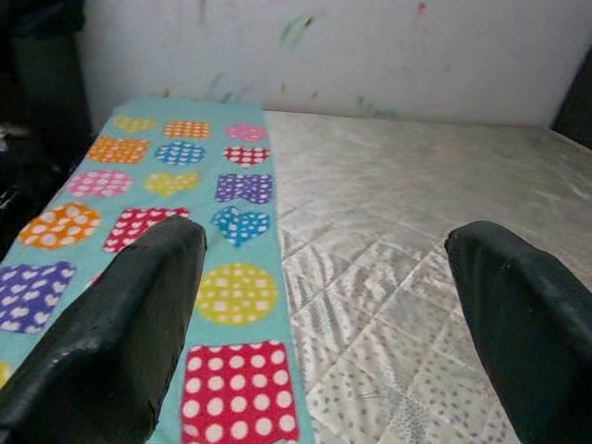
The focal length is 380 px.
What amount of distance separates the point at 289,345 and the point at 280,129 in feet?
2.857

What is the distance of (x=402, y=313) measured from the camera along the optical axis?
61.7cm

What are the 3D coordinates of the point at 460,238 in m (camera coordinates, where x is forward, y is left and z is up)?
(0.098, -0.043, -0.005)

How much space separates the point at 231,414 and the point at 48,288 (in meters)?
0.343

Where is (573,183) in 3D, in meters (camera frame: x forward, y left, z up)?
(1.165, -0.858, 0.104)

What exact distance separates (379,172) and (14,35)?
3.097 feet

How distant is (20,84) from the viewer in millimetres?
927

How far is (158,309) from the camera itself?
69 millimetres

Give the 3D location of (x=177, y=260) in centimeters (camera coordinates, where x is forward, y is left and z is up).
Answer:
(7.7, 2.5, -0.9)

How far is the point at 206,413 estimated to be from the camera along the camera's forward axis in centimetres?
44.0

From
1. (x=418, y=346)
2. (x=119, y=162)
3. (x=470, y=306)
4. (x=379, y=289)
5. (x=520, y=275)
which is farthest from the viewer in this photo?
(x=119, y=162)

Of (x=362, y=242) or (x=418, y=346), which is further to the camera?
(x=362, y=242)

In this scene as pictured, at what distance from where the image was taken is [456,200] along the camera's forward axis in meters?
0.975

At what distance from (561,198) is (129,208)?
3.710 feet

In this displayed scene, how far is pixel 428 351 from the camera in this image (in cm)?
55.9

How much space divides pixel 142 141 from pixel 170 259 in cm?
105.1

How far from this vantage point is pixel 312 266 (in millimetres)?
688

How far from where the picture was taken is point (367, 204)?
90.1cm

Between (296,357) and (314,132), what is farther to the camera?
(314,132)

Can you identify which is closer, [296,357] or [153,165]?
[296,357]

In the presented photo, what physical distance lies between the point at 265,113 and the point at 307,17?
35.2 centimetres

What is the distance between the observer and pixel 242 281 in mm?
629

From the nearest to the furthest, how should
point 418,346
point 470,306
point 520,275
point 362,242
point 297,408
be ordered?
point 520,275
point 470,306
point 297,408
point 418,346
point 362,242
